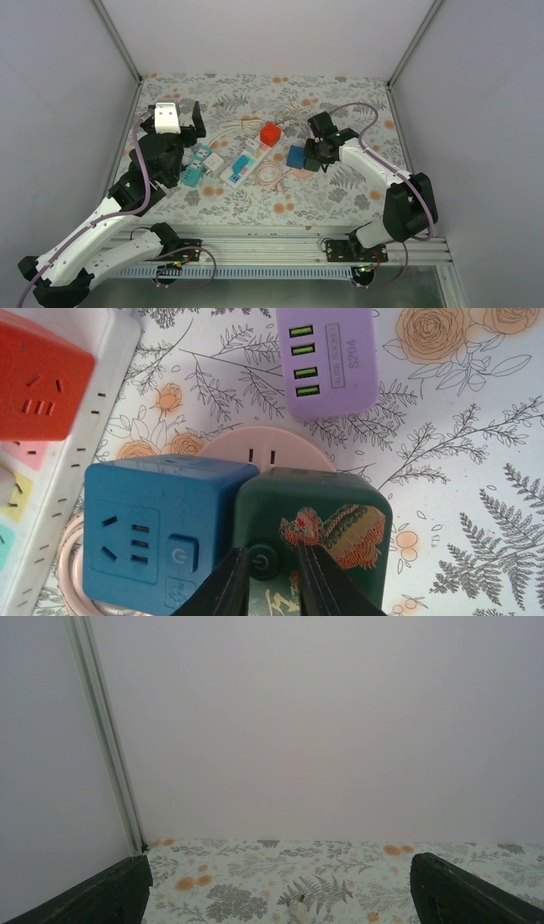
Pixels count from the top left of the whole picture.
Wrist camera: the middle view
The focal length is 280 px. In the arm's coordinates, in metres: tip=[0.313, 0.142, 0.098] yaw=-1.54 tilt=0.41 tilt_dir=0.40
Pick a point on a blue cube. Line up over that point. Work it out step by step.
Blue cube: at (153, 519)
Going straight down, the gripper lands at: (279, 561)
Offset right in the picture ≈ -0.049 m
Offset up in the picture ≈ 0.014 m
Picture right, in the arm's axes = (cos(yaw), sin(yaw)) = (cos(-1.54), sin(-1.54)) = (0.031, -1.000)
Picture up, in the arm's axes = (-sin(yaw), cos(yaw)) = (1.000, 0.031)
Move = offset right × picture right + offset up × picture up = -0.049 × (0.031, -1.000) + 0.014 × (1.000, 0.031) = (0.012, 0.049) m
Target = tip + move = (0.313, 0.142) + (0.012, 0.049) = (0.325, 0.191) m
Distance to move = √(0.012² + 0.049²) = 0.050 m
Lined up before moving (within 0.02 m)? 0.050 ≥ 0.02, so no
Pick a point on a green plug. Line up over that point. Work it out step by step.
Green plug: at (333, 513)
Going straight down, the gripper lands at: (279, 561)
Offset right in the picture ≈ 0.019 m
Offset up in the picture ≈ 0.017 m
Picture right, in the arm's axes = (cos(yaw), sin(yaw)) = (cos(-1.54), sin(-1.54)) = (0.031, -1.000)
Picture up, in the arm's axes = (-sin(yaw), cos(yaw)) = (1.000, 0.031)
Move = offset right × picture right + offset up × picture up = 0.019 × (0.031, -1.000) + 0.017 × (1.000, 0.031) = (0.018, -0.018) m
Target = tip + move = (0.313, 0.142) + (0.018, -0.018) = (0.331, 0.124) m
Distance to move = √(0.018² + (-0.018)²) = 0.025 m
Lined up before moving (within 0.02 m)? 0.025 ≥ 0.02, so no
